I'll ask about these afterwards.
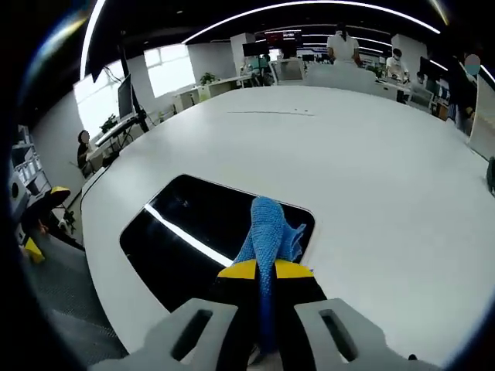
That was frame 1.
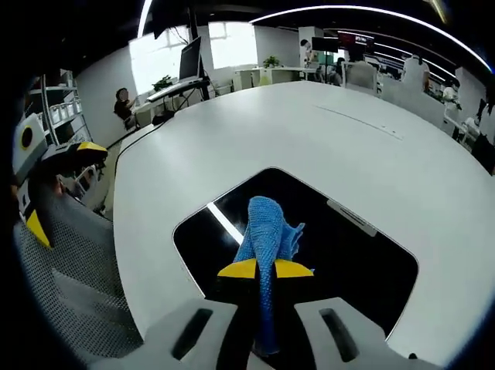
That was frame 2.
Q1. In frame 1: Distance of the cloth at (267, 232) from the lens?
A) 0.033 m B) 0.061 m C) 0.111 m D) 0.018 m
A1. C

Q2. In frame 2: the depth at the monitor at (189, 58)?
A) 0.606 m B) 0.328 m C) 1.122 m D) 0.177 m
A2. A

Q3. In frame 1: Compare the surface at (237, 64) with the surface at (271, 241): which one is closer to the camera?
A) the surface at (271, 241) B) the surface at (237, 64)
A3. A

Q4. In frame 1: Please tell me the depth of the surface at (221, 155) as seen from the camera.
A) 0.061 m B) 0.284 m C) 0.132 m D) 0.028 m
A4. B

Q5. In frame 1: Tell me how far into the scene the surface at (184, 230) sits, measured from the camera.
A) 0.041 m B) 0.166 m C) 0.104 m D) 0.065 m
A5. B

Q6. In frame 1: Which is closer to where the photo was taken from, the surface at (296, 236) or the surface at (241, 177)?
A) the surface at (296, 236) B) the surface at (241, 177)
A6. A

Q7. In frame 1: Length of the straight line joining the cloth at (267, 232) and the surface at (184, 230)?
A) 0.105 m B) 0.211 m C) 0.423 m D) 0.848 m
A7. A

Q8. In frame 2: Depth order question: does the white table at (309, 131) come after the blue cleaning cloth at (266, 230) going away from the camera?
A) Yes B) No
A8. A

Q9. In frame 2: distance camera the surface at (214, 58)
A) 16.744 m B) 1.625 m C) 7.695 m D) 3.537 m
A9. D

